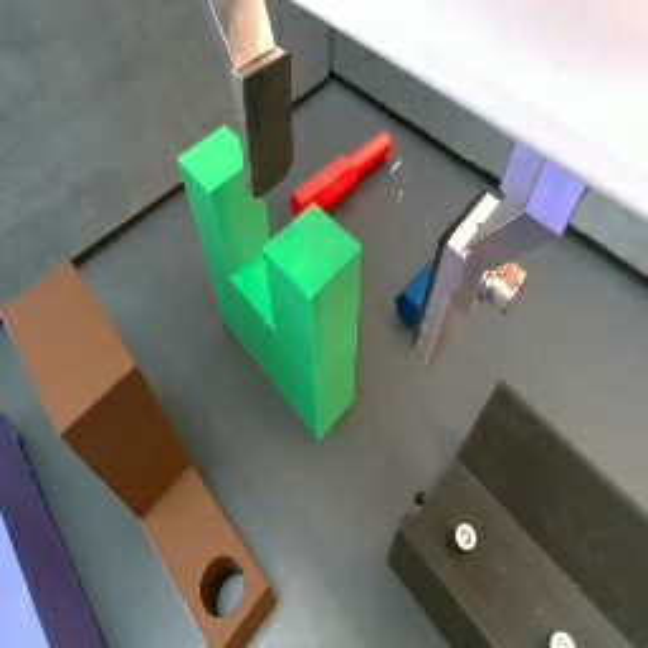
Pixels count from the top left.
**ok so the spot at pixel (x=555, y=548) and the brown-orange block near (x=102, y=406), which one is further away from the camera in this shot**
spot at pixel (x=555, y=548)

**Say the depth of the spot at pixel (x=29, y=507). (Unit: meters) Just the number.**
0.196

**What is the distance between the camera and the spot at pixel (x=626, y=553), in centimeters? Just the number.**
17.5

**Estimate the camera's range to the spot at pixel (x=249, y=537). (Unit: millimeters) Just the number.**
211

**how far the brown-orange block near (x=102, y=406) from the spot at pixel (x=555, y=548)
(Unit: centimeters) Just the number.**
20.8

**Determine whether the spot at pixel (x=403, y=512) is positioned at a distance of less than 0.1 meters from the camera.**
No.

